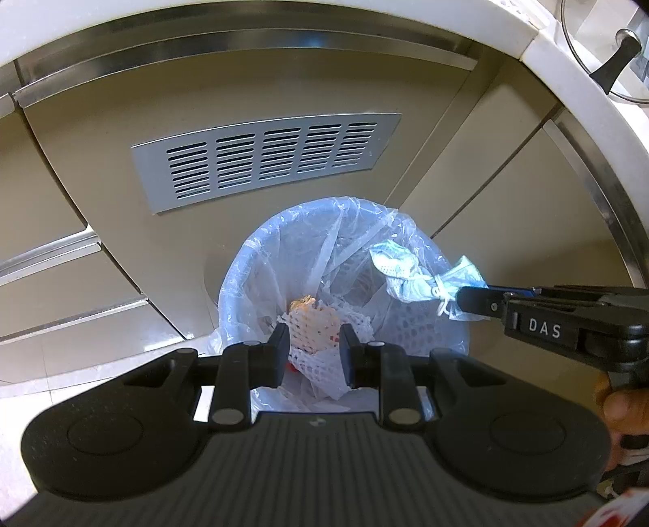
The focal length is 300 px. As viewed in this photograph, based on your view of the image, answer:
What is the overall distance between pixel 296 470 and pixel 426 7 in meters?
0.215

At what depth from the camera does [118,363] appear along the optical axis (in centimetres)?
58.8

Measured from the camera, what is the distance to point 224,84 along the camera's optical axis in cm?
16.0

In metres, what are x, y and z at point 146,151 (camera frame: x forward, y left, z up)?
(0.178, 0.119, 0.074)

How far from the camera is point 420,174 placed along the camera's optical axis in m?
0.378

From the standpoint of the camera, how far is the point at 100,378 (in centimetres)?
57.5

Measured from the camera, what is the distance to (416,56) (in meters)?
0.186

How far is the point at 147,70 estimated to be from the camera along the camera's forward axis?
0.125m

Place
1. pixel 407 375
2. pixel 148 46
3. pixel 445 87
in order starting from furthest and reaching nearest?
pixel 445 87 > pixel 148 46 > pixel 407 375

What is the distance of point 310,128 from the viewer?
229 mm

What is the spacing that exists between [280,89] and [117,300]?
345 mm

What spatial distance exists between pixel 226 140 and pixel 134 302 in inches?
11.84

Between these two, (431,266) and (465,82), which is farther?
(431,266)

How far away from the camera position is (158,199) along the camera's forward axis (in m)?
0.227

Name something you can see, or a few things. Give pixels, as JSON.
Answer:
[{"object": "foam netting", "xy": [316, 328]}]

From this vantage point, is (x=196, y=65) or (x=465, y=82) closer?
(x=196, y=65)

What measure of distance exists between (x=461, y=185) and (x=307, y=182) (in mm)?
188

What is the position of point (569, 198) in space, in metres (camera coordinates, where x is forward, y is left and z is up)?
(0.204, -0.234, 0.054)
